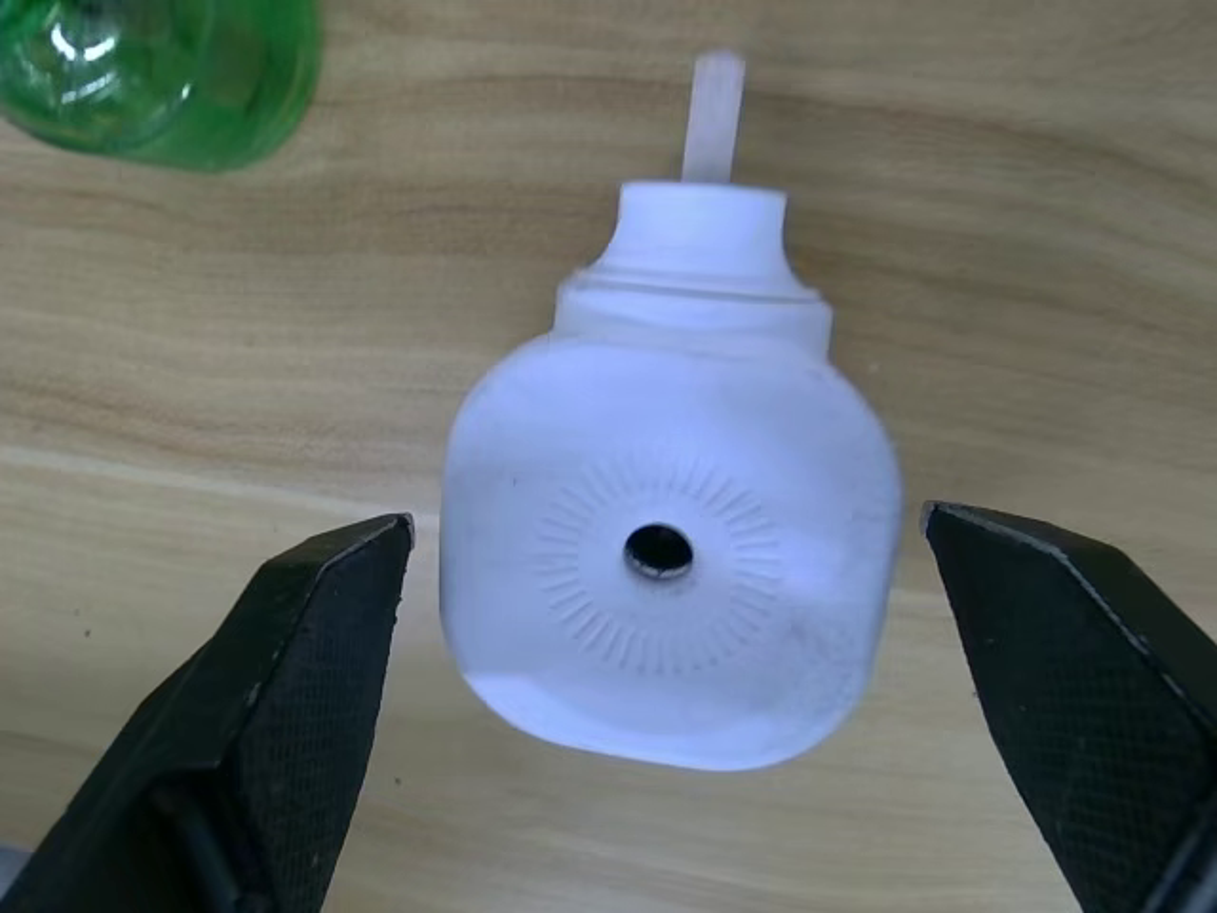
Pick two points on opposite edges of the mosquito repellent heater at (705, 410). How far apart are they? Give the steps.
True span ≈ 4.8 cm
Edge pixels: (490, 374), (889, 442)
Span in pixels = sqrt((889 - 490)^2 + (442 - 374)^2) = 405 px
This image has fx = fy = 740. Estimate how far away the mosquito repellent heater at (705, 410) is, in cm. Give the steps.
Depth = focal length * true span / span in pixels = 740 * 4.8 / 405 = 8.8 cm
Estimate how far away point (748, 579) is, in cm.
8.7
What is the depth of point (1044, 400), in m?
0.12
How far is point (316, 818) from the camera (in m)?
0.07
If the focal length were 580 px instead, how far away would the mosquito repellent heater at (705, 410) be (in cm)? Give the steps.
Depth = focal length * true span / span in pixels = 580 * 4.8 / 405 = 6.9 cm
